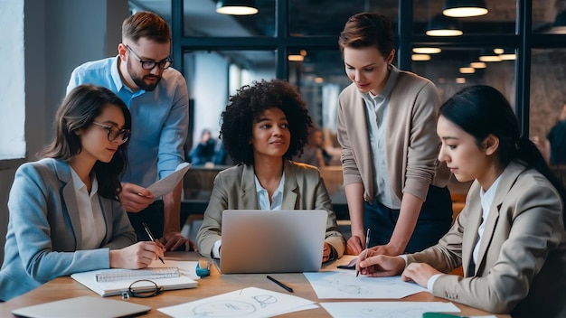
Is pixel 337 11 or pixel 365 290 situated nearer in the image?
pixel 365 290

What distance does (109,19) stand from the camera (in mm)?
3268

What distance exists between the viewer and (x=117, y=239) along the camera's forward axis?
230cm

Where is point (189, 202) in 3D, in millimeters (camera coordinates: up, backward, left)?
(-238, -3467, 508)

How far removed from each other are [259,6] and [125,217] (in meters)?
1.55

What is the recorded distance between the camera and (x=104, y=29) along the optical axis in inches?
128

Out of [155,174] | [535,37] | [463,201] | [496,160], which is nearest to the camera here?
[496,160]

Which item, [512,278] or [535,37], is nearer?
[512,278]

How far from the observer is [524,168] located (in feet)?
6.09

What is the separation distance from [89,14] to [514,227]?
239 centimetres

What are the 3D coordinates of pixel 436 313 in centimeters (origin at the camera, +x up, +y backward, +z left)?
(-37, -154, -37)

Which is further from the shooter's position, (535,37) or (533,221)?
(535,37)

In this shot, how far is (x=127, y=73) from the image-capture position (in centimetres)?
263

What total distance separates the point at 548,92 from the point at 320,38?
1.27 m

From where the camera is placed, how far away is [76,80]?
105 inches

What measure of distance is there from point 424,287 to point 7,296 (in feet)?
4.28

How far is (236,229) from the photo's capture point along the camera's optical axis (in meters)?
1.98

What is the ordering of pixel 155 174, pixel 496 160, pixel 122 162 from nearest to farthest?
1. pixel 496 160
2. pixel 122 162
3. pixel 155 174

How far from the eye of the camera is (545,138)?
3490 millimetres

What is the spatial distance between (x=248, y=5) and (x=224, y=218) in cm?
180

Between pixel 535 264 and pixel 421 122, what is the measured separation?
0.92 metres

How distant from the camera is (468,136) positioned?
188 centimetres

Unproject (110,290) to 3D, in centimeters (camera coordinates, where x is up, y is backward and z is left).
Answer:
(-36, -174, 47)
